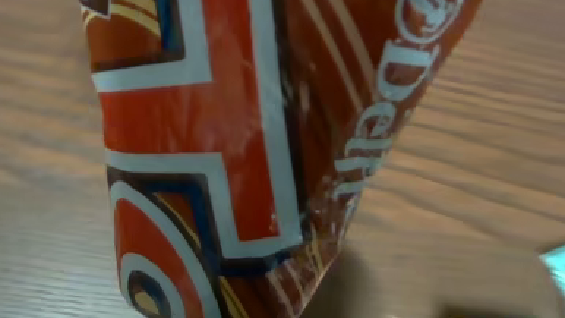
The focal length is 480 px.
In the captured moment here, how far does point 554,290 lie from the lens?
0.316 m

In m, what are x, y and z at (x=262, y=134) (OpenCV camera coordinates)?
(-0.002, -0.003, 0.053)

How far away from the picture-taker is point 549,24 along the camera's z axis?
1.030 feet

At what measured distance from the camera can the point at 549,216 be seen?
31.5 cm

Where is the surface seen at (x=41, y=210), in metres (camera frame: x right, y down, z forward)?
(-0.124, 0.027, 0.234)

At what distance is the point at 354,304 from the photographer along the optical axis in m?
0.280

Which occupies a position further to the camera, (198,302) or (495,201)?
(495,201)

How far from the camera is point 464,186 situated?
0.299 metres

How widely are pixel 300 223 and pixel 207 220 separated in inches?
0.44

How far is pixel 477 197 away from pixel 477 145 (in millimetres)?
31

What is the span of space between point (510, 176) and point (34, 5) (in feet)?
0.956

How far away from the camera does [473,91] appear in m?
0.300

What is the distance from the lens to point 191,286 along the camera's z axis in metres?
0.060

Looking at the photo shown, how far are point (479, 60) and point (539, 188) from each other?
0.088 meters

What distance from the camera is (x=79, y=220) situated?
9.42 inches

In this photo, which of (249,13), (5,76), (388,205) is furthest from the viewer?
(388,205)

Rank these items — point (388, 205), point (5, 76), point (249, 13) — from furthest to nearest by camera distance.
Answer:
point (388, 205), point (5, 76), point (249, 13)

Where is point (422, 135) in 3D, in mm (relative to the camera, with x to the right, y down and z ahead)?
(82, -14, 291)

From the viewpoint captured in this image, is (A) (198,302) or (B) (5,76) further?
(B) (5,76)

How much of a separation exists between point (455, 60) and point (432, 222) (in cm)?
9.7

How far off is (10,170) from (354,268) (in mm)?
195

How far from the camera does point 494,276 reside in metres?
0.305

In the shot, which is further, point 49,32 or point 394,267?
point 394,267
